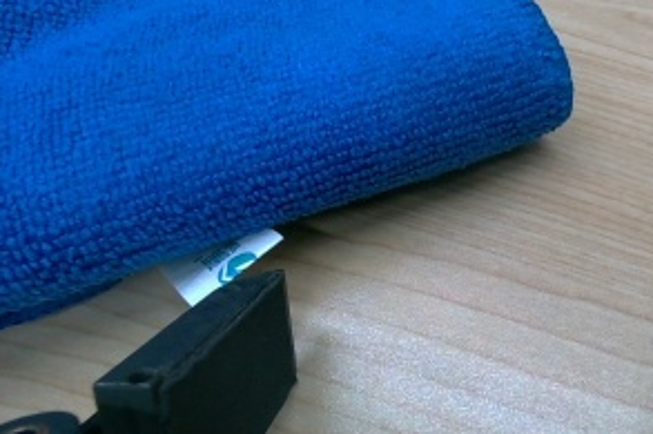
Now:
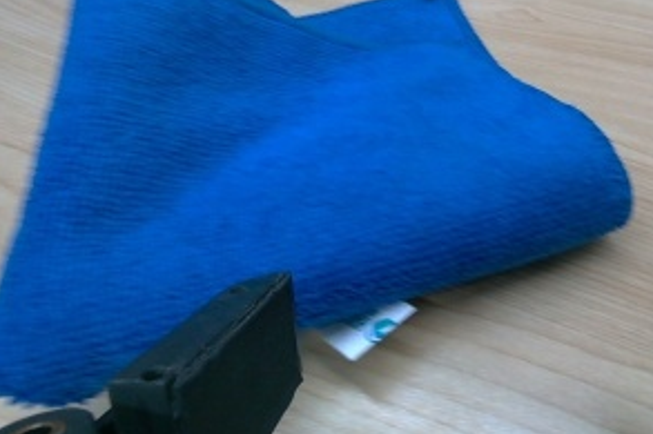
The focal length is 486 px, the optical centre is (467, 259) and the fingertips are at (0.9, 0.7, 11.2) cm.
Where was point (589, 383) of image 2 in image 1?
[521, 323]
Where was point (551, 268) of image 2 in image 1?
[473, 182]
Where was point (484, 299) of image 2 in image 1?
[391, 225]
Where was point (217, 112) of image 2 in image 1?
out of view
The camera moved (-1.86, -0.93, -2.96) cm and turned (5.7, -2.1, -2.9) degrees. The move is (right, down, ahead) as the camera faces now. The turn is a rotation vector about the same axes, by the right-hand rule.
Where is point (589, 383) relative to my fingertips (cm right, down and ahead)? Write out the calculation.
Match in image 1: (521, 323)
Lens distortion: small
Without the rotation = (521, 323) rotated by (-5.7, 2.1, 2.9) degrees = (536, 377)
Parallax in x = 536 − 589 = -53 px
Pixels from centre = 536 − 467 = 69 px
Depth = (focal length × move right − pixels from centre × move ahead) / parallax = (486 × (-1.86) − 69 × (-2.96)) / (-53) = (-903.96 − (-204.24)) / (-53) = -699.72 / (-53) = 13.2 cm
Right of the camera = (x − centre x) × depth / focal length = (589 − 467) × 13.2 / 486 = 3.3 cm
Down from the camera = (y − centre y) × depth / focal length = (383 − 259) × 13.2 / 486 = 3.4 cm
From the fingertips = (right, down, depth) − fingertips = (3.3, 3.4, 13.2) − (0.9, 0.7, 11.2) = (2.4, 2.7, 2.0) cm
Between the fingers? no
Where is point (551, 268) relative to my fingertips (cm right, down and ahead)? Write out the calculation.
Match in image 1: (473, 182)
Lens distortion: small
Without the rotation = (473, 182) rotated by (-5.7, 2.1, 2.9) degrees = (493, 232)
Parallax in x = 493 − 551 = -58 px
Pixels from centre = 493 − 467 = 26 px
Depth = (focal length × move right − pixels from centre × move ahead) / parallax = (486 × (-1.86) − 26 × (-2.96)) / (-58) = (-903.96 − (-76.96)) / (-58) = -827 / (-58) = 14.3 cm
Right of the camera = (x − centre x) × depth / focal length = (551 − 467) × 14.3 / 486 = 2.5 cm
Down from the camera = (y − centre y) × depth / focal length = (268 − 259) × 14.3 / 486 = 0.3 cm
From the fingertips = (right, down, depth) − fingertips = (2.5, 0.3, 14.3) − (0.9, 0.7, 11.2) = (1.6, -0.4, 3.1) cm
Between the fingers? no
